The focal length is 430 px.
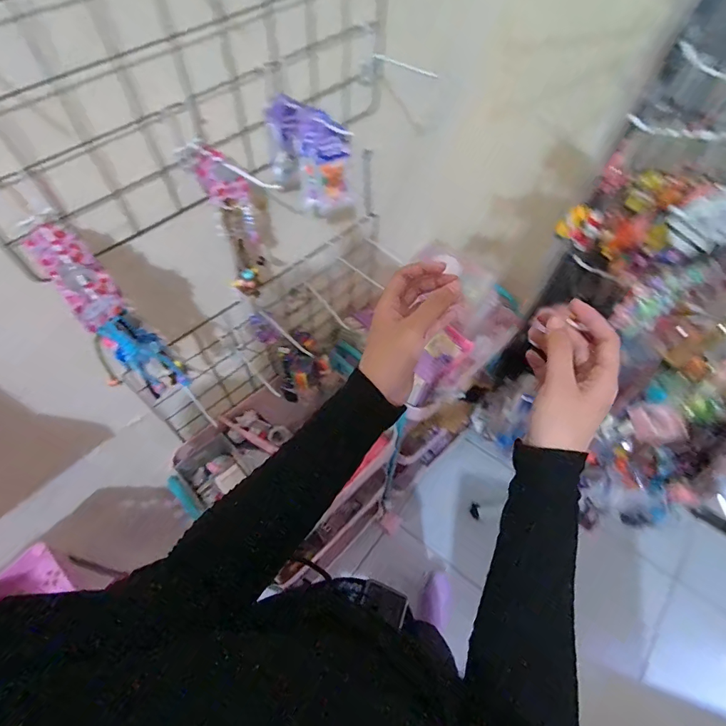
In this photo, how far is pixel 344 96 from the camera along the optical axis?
23.62 inches

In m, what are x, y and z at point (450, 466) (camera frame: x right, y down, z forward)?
(0.280, 0.333, 1.381)

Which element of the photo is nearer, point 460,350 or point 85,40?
point 85,40

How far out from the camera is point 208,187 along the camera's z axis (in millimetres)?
469

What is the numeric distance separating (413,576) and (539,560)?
1.06 metres

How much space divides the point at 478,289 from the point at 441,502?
0.72 meters

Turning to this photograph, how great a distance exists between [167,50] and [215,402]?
0.58 metres

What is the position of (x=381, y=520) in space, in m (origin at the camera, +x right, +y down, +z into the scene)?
(0.059, 0.512, 1.396)

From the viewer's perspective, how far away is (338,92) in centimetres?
58.9

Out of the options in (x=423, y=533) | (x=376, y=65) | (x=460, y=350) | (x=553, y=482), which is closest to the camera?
(x=553, y=482)

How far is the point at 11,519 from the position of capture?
25.71 inches

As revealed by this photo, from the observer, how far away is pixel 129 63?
0.40m

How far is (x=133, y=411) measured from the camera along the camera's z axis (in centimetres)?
69.6

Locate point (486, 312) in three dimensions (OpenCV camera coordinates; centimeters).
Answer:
(28.6, -11.8, 99.6)

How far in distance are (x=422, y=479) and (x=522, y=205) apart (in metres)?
0.87

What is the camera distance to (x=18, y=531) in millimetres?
674

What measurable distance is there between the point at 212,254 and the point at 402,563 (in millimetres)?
1098

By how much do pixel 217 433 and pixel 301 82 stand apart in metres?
0.64

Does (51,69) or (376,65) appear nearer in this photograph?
(51,69)

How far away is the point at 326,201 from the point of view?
0.53m

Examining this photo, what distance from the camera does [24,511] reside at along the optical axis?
2.175ft

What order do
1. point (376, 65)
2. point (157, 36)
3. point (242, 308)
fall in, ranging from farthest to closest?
point (242, 308), point (376, 65), point (157, 36)
